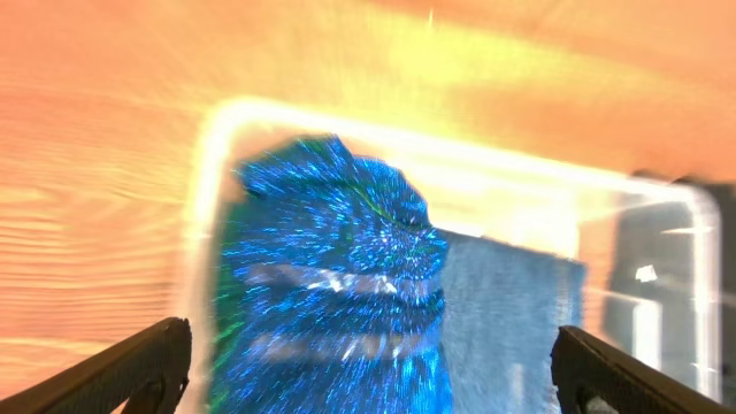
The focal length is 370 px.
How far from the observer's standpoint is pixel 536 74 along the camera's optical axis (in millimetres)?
444

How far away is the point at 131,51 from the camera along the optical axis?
34.6cm

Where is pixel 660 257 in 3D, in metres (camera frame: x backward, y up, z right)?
(-0.451, -0.059, 0.356)

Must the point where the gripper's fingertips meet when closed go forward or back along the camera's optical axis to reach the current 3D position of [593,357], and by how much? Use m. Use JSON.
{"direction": "back", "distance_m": 0.017}

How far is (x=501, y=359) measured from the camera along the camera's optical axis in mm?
327

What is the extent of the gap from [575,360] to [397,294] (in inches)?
6.91

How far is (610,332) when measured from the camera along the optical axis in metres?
0.424

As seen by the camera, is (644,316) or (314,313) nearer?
(314,313)

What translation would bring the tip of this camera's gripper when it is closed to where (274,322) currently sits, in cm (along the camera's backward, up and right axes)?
(-13.6, -3.7, -5.8)

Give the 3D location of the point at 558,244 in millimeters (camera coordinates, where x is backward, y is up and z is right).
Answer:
(-423, -41, 215)

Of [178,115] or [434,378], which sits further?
[178,115]

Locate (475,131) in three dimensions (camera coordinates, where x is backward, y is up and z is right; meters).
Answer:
(-0.418, 0.086, 0.118)

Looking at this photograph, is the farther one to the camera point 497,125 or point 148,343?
point 497,125

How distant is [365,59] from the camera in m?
0.396

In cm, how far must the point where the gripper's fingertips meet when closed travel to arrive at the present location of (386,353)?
16.6

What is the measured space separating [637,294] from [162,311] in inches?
20.18

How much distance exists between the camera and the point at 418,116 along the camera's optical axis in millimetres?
405

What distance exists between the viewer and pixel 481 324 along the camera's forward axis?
0.328 meters

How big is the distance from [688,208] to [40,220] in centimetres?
70.3

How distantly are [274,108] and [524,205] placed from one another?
290 millimetres

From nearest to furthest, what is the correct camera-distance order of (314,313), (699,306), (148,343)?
(148,343) < (314,313) < (699,306)

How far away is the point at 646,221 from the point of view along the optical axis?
1.491ft

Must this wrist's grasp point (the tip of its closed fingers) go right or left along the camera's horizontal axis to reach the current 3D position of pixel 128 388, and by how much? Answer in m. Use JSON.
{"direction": "left", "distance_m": 0.047}

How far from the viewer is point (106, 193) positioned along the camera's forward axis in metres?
0.328

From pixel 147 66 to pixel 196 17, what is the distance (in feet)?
0.220

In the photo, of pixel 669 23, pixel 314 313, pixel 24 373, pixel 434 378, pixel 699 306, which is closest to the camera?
pixel 314 313

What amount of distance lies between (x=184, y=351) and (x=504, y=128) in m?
0.409
